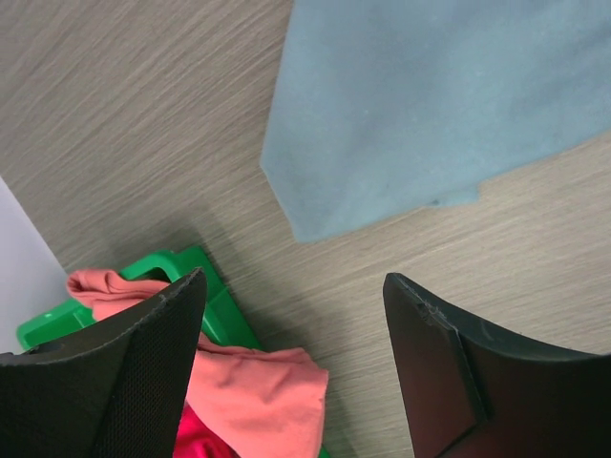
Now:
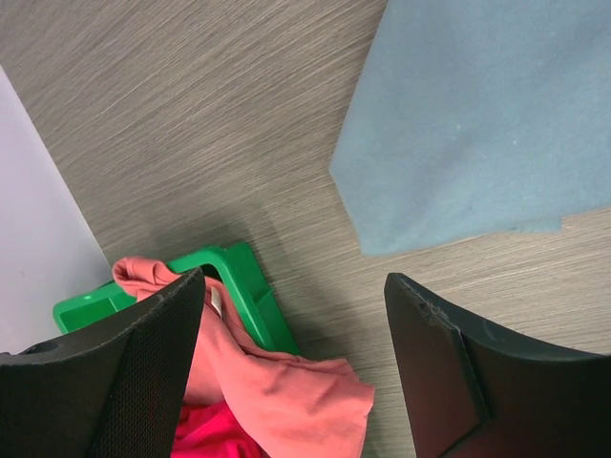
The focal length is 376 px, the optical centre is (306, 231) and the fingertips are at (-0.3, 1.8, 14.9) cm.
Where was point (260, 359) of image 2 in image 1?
[214, 354]
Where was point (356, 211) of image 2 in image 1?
[287, 201]
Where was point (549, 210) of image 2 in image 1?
[456, 181]
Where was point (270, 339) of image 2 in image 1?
[225, 335]
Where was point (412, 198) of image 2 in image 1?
[335, 183]
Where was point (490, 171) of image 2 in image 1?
[398, 149]
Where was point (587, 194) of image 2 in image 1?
[487, 161]
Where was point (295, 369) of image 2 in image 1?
[248, 361]
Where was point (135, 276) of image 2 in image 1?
[88, 287]
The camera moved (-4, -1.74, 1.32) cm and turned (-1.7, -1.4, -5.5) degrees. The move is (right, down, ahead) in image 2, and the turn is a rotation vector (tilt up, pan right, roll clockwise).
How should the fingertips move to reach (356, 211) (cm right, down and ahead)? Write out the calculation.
Match in image 1: (287, 201)
Lens distortion: small
Corrected for the turn = (287, 201) rotated by (1.7, 1.4, 5.5) degrees = (300, 189)
Parallax in x = 300 − 356 = -56 px
Pixels from centre = 300 − 306 = -6 px
Depth = (focal length × move right − pixels from centre × move ahead) ÷ parallax = (376 × (-4) − (-6) × 1.32) ÷ (-56) = (-1504 − (-7.92)) ÷ (-56) = -1496.08 ÷ (-56) = 26.7 cm
Right of the camera = (x − centre x) × depth ÷ focal length = (356 − 306) × 26.7 ÷ 376 = 3.6 cm
Down from the camera = (y − centre y) × depth ÷ focal length = (211 − 231) × 26.7 ÷ 376 = -1.4 cm
Offset = (right, down, depth) − fingertips = (3.6, -1.4, 26.7) − (-0.3, 1.8, 14.9) = (3.9, -3.2, 11.8) cm
Between the fingers? no
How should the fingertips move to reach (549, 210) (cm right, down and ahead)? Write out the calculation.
Match in image 1: (456, 181)
Lens distortion: small
Corrected for the turn = (456, 181) rotated by (1.7, 1.4, 5.5) degrees = (472, 184)
Parallax in x = 472 − 549 = -77 px
Pixels from centre = 472 − 306 = 166 px
Depth = (focal length × move right − pixels from centre × move ahead) ÷ parallax = (376 × (-4) − 166 × 1.32) ÷ (-77) = (-1504 − 219.12) ÷ (-77) = -1723.12 ÷ (-77) = 22.4 cm
Right of the camera ≈ 14.7 cm
Down from the camera ≈ -1.2 cm
Offset = (right, down, depth) − fingertips = (14.7, -1.2, 22.4) − (-0.3, 1.8, 14.9) = (15.0, -3.0, 7.5) cm
Between the fingers? no
